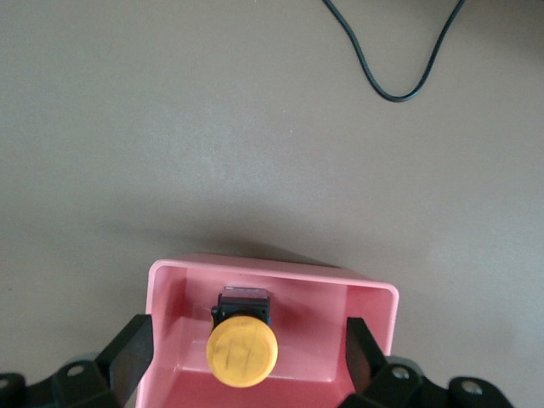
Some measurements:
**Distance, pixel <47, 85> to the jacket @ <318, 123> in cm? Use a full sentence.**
This photo doesn't show any jacket.

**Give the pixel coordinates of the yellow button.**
<242, 349>

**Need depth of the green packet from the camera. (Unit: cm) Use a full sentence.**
I can't see the green packet here.

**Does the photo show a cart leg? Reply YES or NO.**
NO

